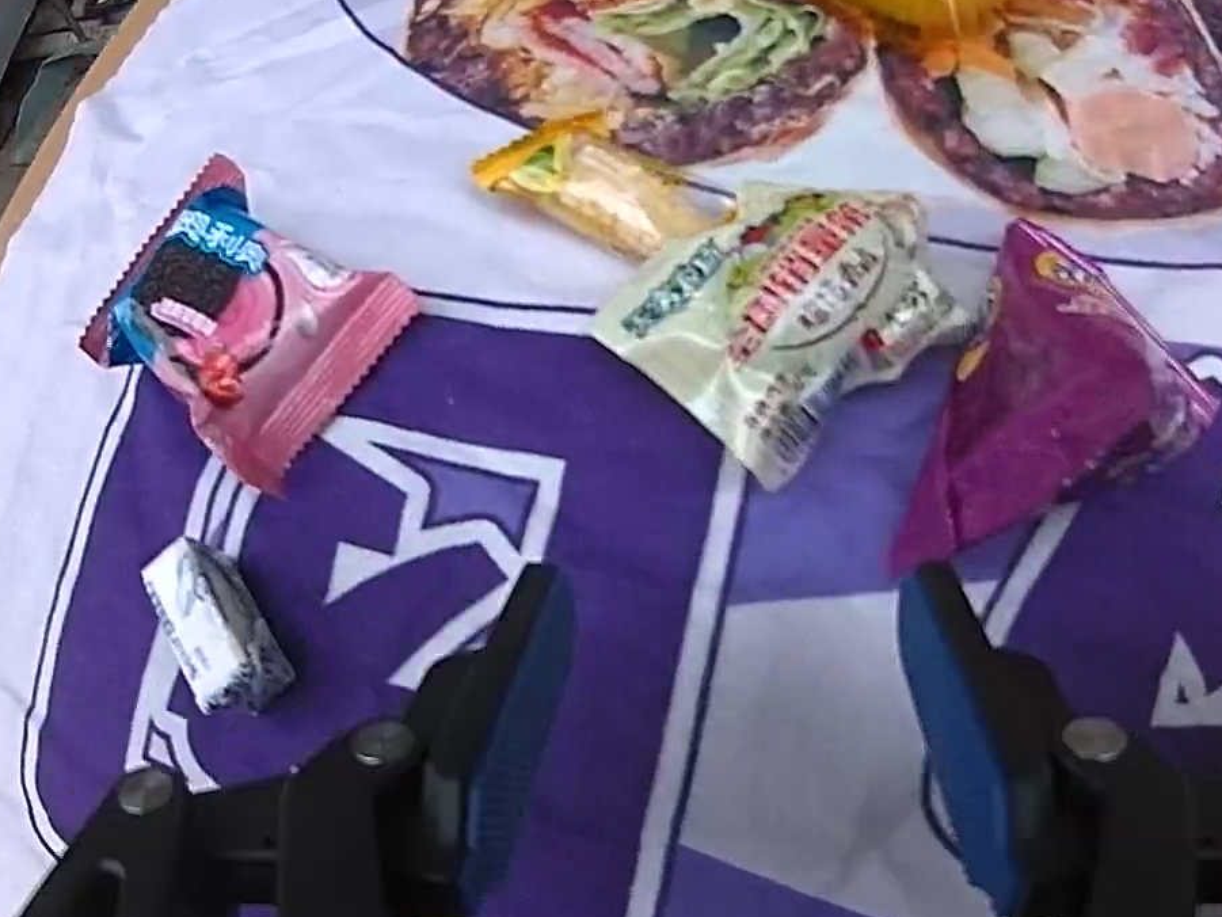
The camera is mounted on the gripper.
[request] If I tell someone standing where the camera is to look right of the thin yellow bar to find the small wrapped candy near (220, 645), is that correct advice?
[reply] no
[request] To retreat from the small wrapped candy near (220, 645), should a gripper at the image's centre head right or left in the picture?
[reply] right
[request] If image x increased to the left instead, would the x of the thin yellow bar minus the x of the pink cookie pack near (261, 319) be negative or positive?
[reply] negative
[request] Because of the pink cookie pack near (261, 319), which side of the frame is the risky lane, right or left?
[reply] left
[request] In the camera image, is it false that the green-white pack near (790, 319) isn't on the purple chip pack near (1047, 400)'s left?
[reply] yes
